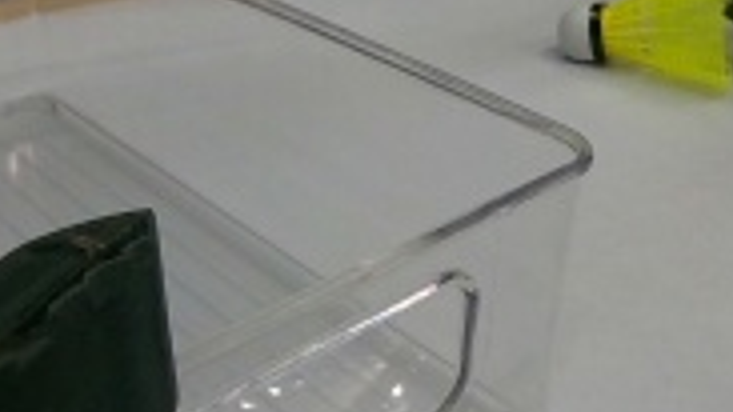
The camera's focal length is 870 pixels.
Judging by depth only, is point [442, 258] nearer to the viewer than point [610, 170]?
Yes.
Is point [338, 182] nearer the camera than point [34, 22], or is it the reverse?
point [338, 182]
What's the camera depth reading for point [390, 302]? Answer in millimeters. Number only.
135
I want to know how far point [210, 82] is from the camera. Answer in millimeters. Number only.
264
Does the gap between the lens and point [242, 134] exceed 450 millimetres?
No.
